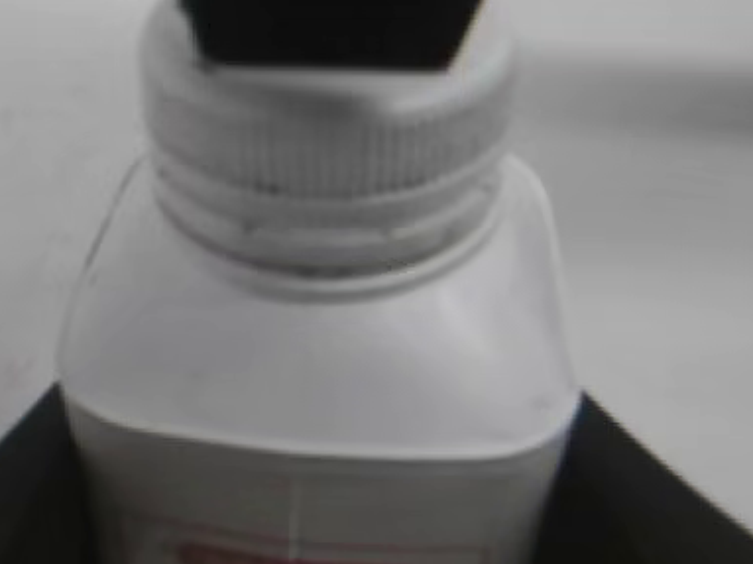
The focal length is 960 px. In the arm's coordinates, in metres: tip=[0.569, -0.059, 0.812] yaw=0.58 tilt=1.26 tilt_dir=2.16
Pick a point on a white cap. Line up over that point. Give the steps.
White cap: pixel (313, 171)
Where the gripper would land: (311, 449)
Offset right in the picture: about 0.000 m
Offset up in the picture: about 0.000 m
Picture right, in the arm's axes = (cos(yaw), sin(yaw)) = (cos(0.58), sin(0.58)) = (0.836, 0.548)
Picture up, in the arm's axes = (-sin(yaw), cos(yaw)) = (-0.548, 0.836)
Move = offset right * picture right + offset up * picture up = 0.000 * (0.836, 0.548) + 0.000 * (-0.548, 0.836) = (0.000, 0.000) m
New position = tip + move = (0.569, -0.059) + (0.000, 0.000) = (0.569, -0.059) m
Length of the move = sqrt(0.000^2 + 0.000^2) = 0.000 m
Lined up already (within 0.02 m)? 0.000 < 0.02, so yes
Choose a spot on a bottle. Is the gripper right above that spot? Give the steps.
Bottle: pixel (321, 392)
Where the gripper would land: (311, 449)
Offset right in the picture: about 0.001 m
Offset up in the picture: about -0.011 m, ignoring height (the point only appears above the landing spot because of the viewpoint)
Picture right, in the arm's axes = (cos(yaw), sin(yaw)) = (cos(0.58), sin(0.58)) = (0.836, 0.548)
Picture up, in the arm's axes = (-sin(yaw), cos(yaw)) = (-0.548, 0.836)
Move = offset right * picture right + offset up * picture up = 0.001 * (0.836, 0.548) + (-0.011) * (-0.548, 0.836) = (0.007, -0.009) m
New position = tip + move = (0.569, -0.059) + (0.007, -0.009) = (0.576, -0.068) m
Length of the move = sqrt(0.007^2 + (-0.009)^2) = 0.011 m
Lined up (within 0.02 m)? 0.011 < 0.02, so yes
